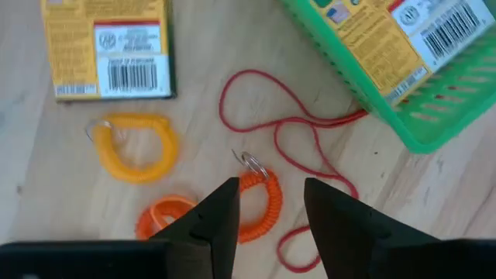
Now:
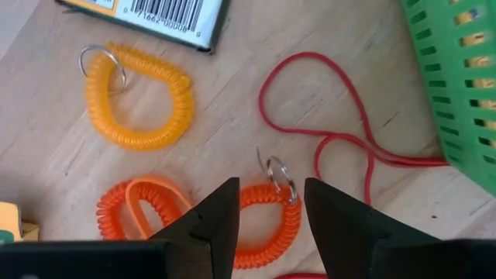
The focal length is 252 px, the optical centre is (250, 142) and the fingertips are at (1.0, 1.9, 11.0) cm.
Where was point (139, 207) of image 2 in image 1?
[164, 222]
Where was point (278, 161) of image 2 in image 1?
[248, 154]
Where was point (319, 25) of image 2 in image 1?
[241, 50]
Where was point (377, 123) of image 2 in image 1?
[309, 101]
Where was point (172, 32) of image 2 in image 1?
[143, 94]
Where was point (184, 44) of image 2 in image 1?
[153, 98]
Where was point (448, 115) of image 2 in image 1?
[349, 81]
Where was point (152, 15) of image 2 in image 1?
[125, 88]
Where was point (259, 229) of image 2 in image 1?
[253, 206]
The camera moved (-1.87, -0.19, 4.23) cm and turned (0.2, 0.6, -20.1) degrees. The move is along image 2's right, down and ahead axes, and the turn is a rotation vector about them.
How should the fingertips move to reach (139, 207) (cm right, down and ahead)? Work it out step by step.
Same point in image 1: (164, 222)
Lens distortion: small
Corrected for the turn = (164, 222) rotated by (-0.2, -0.6, 20.1) degrees = (138, 188)
Disparity in y = 188 - 207 = -19 px
Pixels from centre = 188 - 142 = 46 px
Depth = (focal length * move down - pixels from centre * move ahead) / disparity = (252 * (-0.19) - 46 * 4.23) / (-19) = (-47.88 - 194.58) / (-19) = -242.46 / (-19) = 12.8 cm
Right of the camera = (x - centre x) * depth / focal length = (139 - 250) * 12.8 / 252 = -5.6 cm
Down from the camera = (y - centre y) * depth / focal length = (207 - 142) * 12.8 / 252 = 3.3 cm
From the fingertips = (right, down, depth) - fingertips = (-5.6, 3.3, 12.8) - (1.0, 1.9, 11.0) = (-6.6, 1.4, 1.8) cm
Would the fingertips close on that exact spot? no
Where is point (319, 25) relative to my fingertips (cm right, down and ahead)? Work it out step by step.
Same point in image 1: (241, 50)
Lens distortion: small
Corrected for the turn = (241, 50) rotated by (-0.2, -0.6, 20.1) degrees = (270, 53)
Disparity in x = 270 - 319 = -49 px
Pixels from centre = 270 - 250 = 20 px
Depth = (focal length * move right - pixels from centre * move ahead) / disparity = (252 * (-1.87) - 20 * 4.23) / (-49) = (-471.24 - 84.6) / (-49) = -555.84 / (-49) = 11.3 cm
Right of the camera = (x - centre x) * depth / focal length = (319 - 250) * 11.3 / 252 = 3.1 cm
Down from the camera = (y - centre y) * depth / focal length = (25 - 142) * 11.3 / 252 = -5.2 cm
From the fingertips = (right, down, depth) - fingertips = (3.1, -5.2, 11.3) - (1.0, 1.9, 11.0) = (2.1, -7.1, 0.3) cm
Would the fingertips close on that exact spot? no
